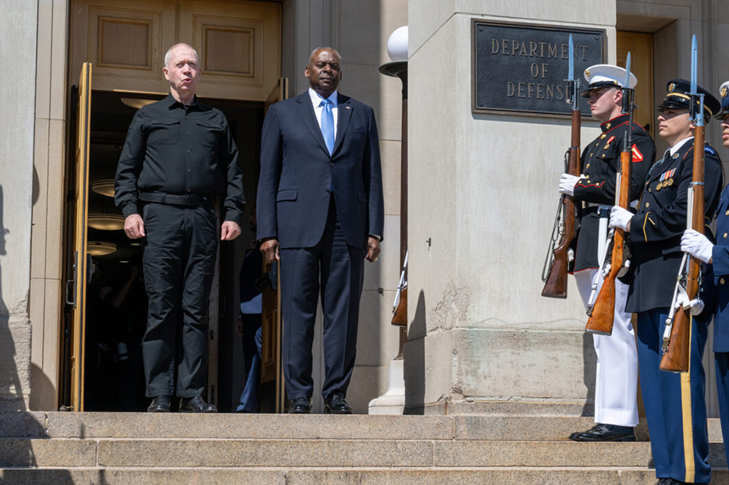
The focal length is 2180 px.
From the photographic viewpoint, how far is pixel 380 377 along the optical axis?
57.7ft

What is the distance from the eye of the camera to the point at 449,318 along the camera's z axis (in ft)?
44.6

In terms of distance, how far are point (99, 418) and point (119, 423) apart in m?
0.11

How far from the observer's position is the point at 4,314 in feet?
43.7

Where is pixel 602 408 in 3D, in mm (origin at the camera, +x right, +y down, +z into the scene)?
(1319, 921, 12116)

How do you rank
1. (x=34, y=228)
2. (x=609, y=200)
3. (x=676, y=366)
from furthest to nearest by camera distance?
(x=34, y=228) > (x=609, y=200) > (x=676, y=366)

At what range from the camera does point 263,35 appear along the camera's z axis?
62.8 ft

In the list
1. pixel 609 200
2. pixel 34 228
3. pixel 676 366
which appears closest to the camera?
pixel 676 366

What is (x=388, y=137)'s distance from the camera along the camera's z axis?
18.1 m

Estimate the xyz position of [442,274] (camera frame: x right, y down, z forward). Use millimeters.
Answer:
(499, 201, 13897)

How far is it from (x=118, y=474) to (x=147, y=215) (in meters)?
3.22

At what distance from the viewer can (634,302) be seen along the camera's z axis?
11.2 m

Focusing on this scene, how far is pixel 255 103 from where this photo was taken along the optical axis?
753 inches

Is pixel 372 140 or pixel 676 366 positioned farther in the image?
pixel 372 140

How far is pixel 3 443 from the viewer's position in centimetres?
1078

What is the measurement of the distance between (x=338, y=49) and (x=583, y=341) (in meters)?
5.47

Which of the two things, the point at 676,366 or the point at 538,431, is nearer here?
the point at 676,366

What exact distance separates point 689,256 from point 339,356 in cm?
336

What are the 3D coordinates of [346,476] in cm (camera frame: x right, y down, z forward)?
(-9, 114, 1063)

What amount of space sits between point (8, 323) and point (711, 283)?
4941 millimetres

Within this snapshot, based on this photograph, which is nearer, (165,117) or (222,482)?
(222,482)

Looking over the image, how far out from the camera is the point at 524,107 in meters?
13.9

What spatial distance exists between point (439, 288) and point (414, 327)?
0.77m
